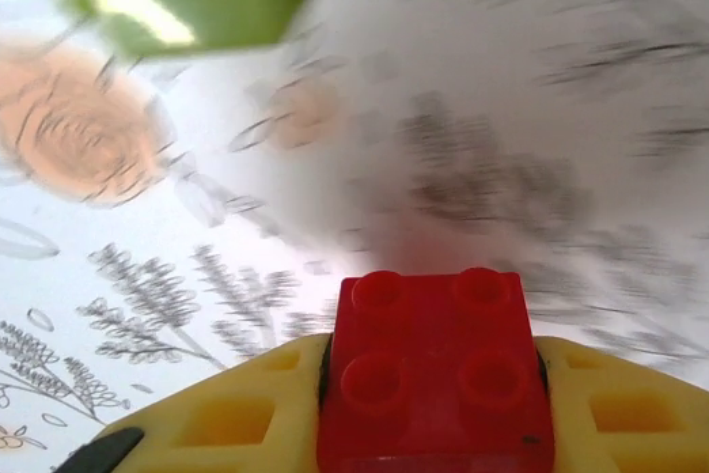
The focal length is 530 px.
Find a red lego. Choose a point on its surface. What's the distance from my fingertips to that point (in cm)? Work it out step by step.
Where the fingertips would meet: at (433, 364), depth ≈ 9.3 cm
Red lego: at (436, 404), depth ≈ 7.0 cm
Forward = object depth - fingertip depth = 7.0 - 9.3 = -2.3 cm
Right of the fingertips ≈ 0.0 cm
Down from the fingertips ≈ -0.4 cm
Distance = √(forward² + right² + down²) = √((-2.3)² + 0.0² + (-0.4)²) = 2.3 cm
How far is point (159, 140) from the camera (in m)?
0.097
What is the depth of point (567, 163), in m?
0.105
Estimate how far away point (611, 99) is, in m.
0.098
